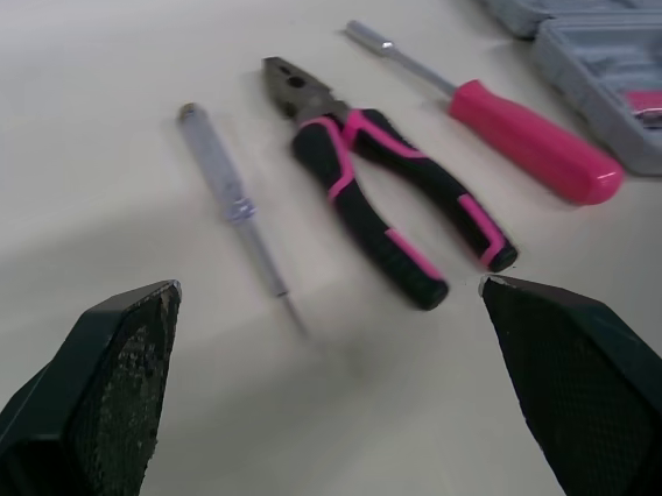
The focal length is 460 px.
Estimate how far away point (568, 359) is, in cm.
7.3
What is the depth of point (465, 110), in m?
0.229
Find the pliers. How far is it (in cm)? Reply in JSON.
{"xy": [333, 128], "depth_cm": 19.8}
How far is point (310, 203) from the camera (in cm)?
18.6
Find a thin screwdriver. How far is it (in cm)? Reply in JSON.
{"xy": [572, 167], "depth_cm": 20.0}
